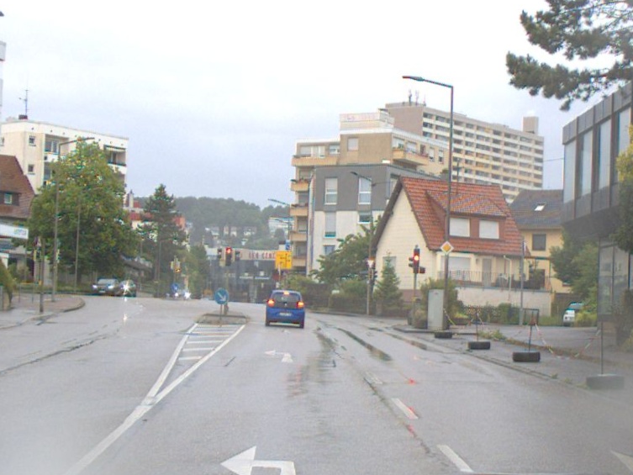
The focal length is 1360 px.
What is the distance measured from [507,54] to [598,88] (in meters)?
2.67

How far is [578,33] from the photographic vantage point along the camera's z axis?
3411 centimetres

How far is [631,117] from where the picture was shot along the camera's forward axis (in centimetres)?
4015

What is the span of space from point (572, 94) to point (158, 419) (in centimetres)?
2381

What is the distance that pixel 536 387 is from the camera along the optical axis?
21.7 m

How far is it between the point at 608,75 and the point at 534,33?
3.16m

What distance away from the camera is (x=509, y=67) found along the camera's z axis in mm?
37370

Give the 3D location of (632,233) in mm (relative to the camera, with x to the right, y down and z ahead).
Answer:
(7185, -86, 30662)

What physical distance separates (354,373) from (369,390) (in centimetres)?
403

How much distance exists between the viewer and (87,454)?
12160mm

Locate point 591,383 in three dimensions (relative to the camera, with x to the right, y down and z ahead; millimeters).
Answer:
(4483, 2267, 21891)

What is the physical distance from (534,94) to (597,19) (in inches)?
119

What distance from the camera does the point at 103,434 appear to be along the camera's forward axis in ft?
44.9

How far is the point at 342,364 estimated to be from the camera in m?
26.7

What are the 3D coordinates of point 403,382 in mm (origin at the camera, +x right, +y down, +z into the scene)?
(1410, 2247, 22037)

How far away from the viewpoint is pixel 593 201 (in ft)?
147

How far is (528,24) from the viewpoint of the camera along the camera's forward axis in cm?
3422
